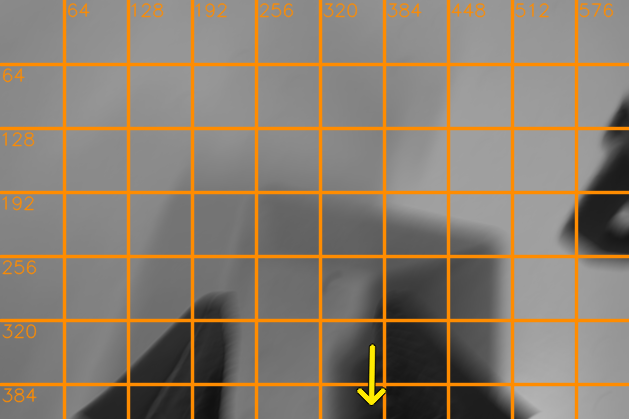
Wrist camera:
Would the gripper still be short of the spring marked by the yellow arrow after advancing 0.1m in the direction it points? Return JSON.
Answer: {"estimate": false}
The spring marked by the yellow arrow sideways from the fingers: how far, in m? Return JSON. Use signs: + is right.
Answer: {"right_m": 0.034}
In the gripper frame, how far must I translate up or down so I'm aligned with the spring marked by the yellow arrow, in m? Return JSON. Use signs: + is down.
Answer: {"down_m": 0.126}
